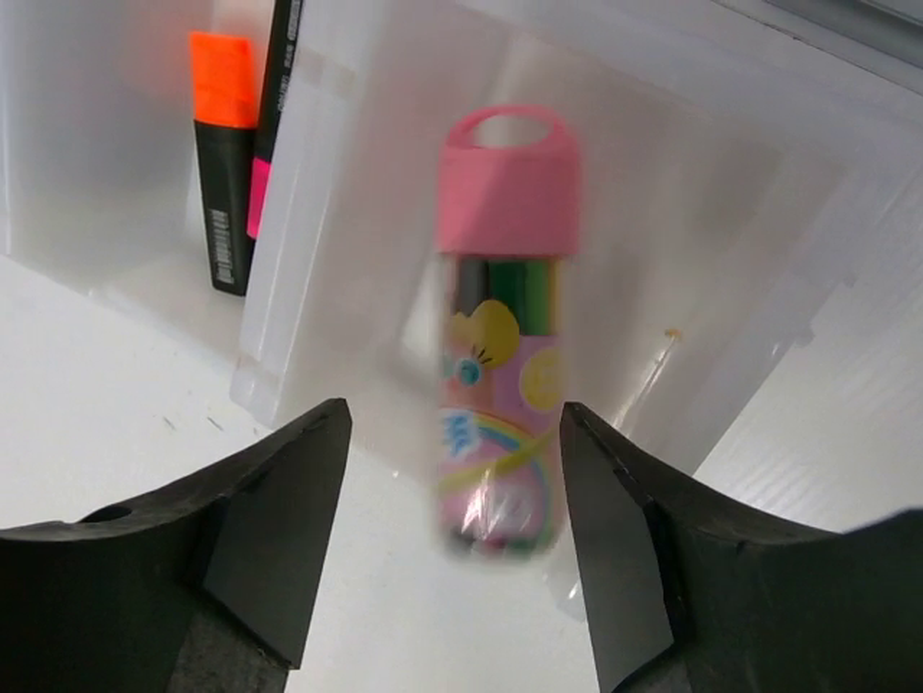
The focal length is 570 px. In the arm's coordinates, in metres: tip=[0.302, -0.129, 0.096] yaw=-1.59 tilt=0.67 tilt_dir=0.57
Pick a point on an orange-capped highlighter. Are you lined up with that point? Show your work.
Orange-capped highlighter: pixel (222, 58)
Spot straight below the gripper: (465, 402)
Error right in the image ≈ -0.124 m
Error up in the image ≈ 0.101 m
Image right, in the arm's axes = (cos(yaw), sin(yaw)) = (cos(-1.59), sin(-1.59)) = (-0.019, -1.000)
Image up, in the arm's axes = (-sin(yaw), cos(yaw)) = (1.000, -0.019)
Move = error right × image right + error up × image up = -0.124 × (-0.019, -1.000) + 0.101 × (1.000, -0.019) = (0.103, 0.122) m
Target = tip + move = (0.302, -0.129) + (0.103, 0.122) = (0.405, -0.007) m
Distance to move = √(0.103² + 0.122²) = 0.160 m
Lined up (within 0.02 m)? 0.160 ≥ 0.02, so no
